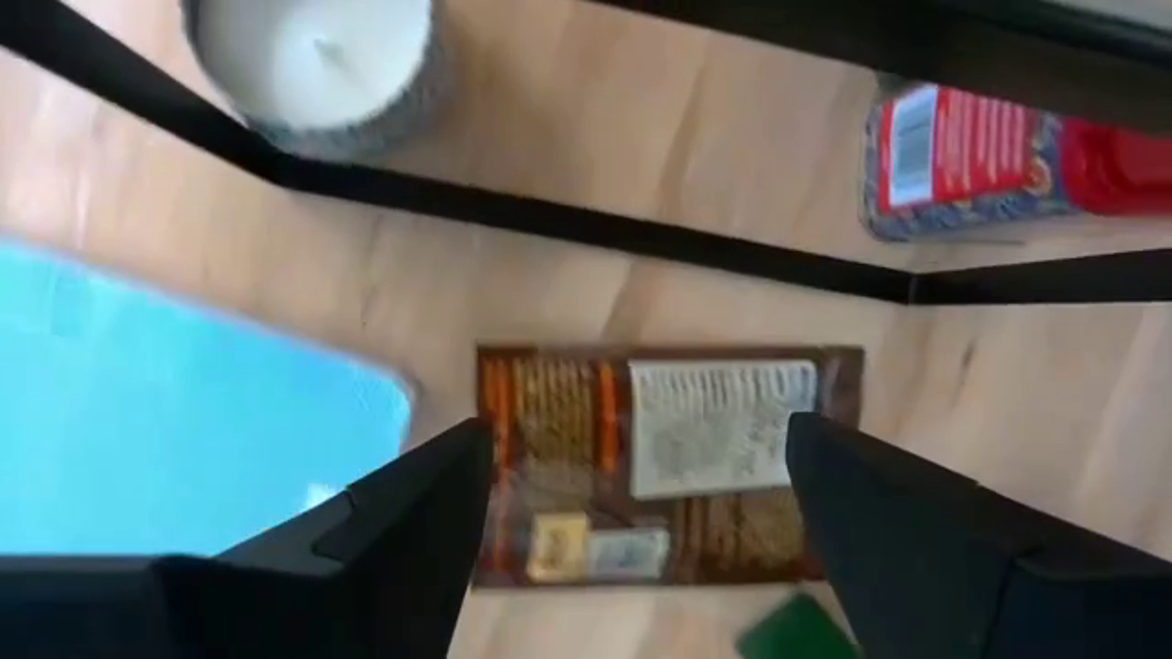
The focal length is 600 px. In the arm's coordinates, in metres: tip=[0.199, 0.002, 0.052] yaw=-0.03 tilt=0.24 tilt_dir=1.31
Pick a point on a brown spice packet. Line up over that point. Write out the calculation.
Brown spice packet: pixel (663, 456)
Where the gripper would land: (614, 377)
Offset right in the image ≈ 0.015 m
Offset up in the image ≈ -0.025 m
Image right, in the arm's axes = (cos(yaw), sin(yaw)) = (cos(-0.03), sin(-0.03)) = (1.000, -0.030)
Image up, in the arm's axes = (-sin(yaw), cos(yaw)) = (0.030, 1.000)
Move = offset right × image right + offset up × image up = 0.015 × (1.000, -0.030) + (-0.025) × (0.030, 1.000) = (0.014, -0.025) m
Target = tip + move = (0.199, 0.002) + (0.014, -0.025) = (0.213, -0.023) m
Distance to move = √(0.014² + (-0.025)²) = 0.029 m
Already lined up (within 0.02 m)? 0.029 ≥ 0.02, so no
